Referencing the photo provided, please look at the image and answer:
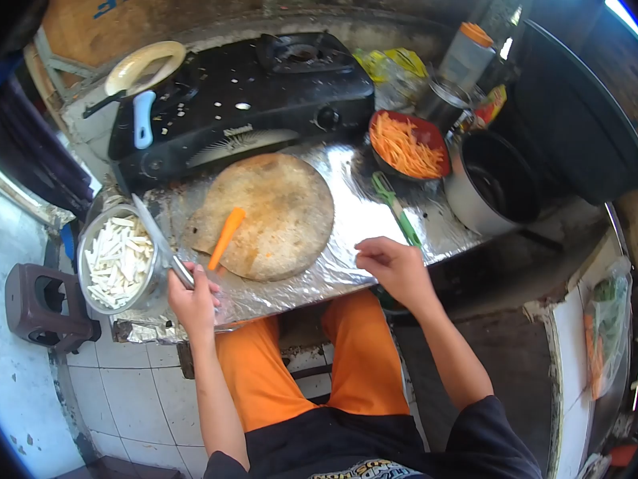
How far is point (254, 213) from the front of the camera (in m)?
0.418

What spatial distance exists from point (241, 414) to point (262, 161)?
1.567 feet

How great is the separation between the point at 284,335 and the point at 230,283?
59.0cm

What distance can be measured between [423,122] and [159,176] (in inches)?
22.61

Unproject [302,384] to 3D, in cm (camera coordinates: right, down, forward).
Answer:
(-7.3, 59.8, 88.4)

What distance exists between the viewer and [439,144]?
1.530 ft

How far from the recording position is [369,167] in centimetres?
50.3

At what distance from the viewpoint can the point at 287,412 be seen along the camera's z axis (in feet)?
1.204

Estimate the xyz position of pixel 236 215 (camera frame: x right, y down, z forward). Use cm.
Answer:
(-14.0, -4.1, 39.8)

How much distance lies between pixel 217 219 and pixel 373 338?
0.368 m

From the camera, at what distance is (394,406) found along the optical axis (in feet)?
1.178

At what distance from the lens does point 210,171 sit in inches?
18.09

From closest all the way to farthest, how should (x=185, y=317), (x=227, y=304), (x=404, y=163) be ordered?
(x=185, y=317) < (x=227, y=304) < (x=404, y=163)

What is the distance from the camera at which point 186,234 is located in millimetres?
401

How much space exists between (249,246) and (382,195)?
10.72 inches

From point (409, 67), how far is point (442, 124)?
0.279m

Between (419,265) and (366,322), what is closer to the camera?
(419,265)

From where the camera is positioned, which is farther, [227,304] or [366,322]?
[366,322]

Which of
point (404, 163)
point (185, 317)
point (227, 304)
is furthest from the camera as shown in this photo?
point (404, 163)

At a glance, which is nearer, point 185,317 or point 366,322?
point 185,317

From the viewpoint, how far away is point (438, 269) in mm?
1108

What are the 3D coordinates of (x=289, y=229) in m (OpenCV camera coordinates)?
(-0.050, -0.017, 0.410)

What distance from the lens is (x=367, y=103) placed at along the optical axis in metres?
0.453
